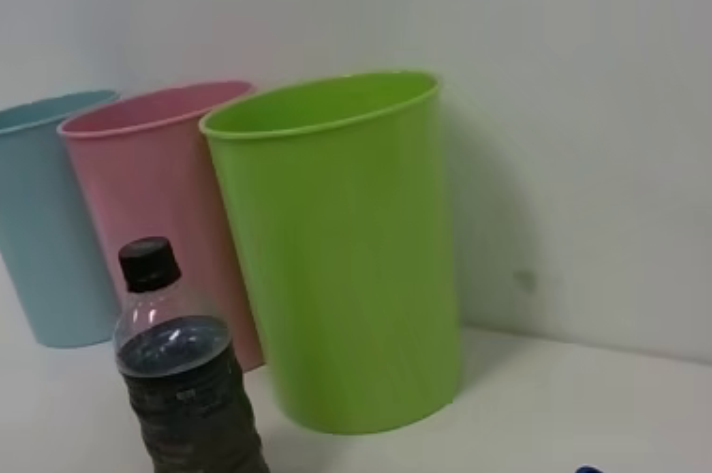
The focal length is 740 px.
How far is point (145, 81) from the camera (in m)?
0.733
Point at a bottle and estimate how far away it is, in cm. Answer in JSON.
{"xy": [185, 381], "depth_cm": 40.8}
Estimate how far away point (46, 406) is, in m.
0.640
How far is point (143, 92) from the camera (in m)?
0.743
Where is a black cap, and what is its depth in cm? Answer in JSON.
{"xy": [143, 265], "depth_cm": 39.9}
